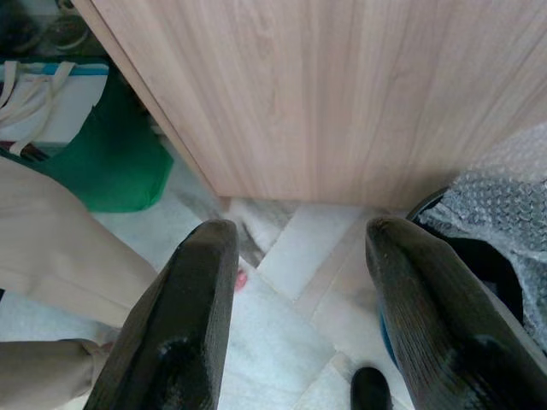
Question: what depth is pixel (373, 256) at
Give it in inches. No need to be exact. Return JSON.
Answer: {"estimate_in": 4}

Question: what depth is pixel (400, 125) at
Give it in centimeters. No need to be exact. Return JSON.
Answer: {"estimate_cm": 45}

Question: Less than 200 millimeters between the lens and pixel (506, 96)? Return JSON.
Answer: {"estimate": false}

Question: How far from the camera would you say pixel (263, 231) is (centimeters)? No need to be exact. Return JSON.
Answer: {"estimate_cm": 79}

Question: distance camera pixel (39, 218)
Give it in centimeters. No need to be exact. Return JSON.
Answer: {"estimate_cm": 31}

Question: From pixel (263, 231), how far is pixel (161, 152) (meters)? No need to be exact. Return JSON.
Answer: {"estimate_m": 0.33}

